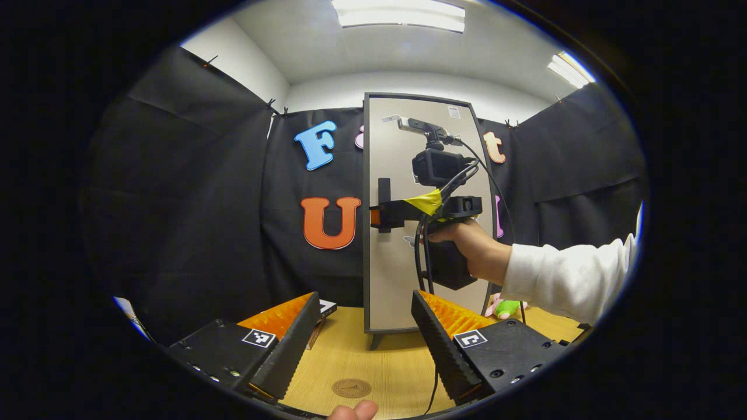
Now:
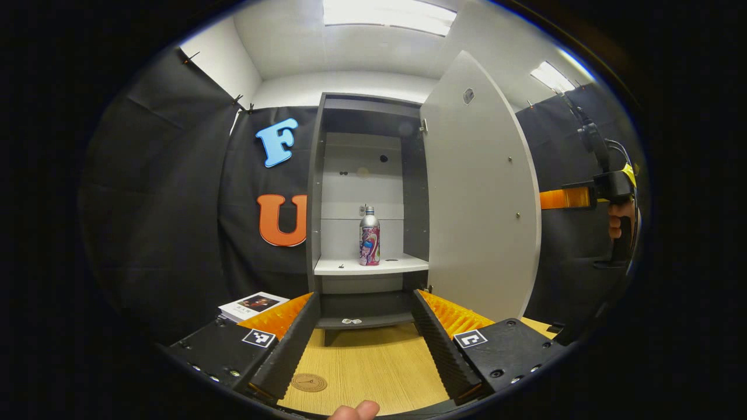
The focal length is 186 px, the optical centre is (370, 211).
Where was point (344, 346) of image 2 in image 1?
[390, 350]
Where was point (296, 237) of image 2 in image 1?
[341, 239]
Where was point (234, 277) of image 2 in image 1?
[277, 281]
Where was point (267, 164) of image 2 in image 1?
[309, 167]
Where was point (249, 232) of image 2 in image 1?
[293, 236]
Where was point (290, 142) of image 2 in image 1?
[331, 145]
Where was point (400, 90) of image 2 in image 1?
[433, 88]
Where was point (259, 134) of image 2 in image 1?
[297, 137]
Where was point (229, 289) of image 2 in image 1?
[271, 293]
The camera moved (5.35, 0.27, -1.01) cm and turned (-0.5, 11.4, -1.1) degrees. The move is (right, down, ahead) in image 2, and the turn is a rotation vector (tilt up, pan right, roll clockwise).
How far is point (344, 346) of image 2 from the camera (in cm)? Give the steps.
Match in image 1: (390, 350)
Lens distortion: too large to triangulate
Depth by eye ≈ 45.9 cm
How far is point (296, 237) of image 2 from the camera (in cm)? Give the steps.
Match in image 1: (341, 239)
Lens distortion: small
Without the rotation = (341, 239) rotated by (0.5, -11.4, 1.1) degrees = (301, 238)
Shift in x = 301 - 296 = 5 px, too small to triangulate
Depth by eye ≈ 82.8 cm
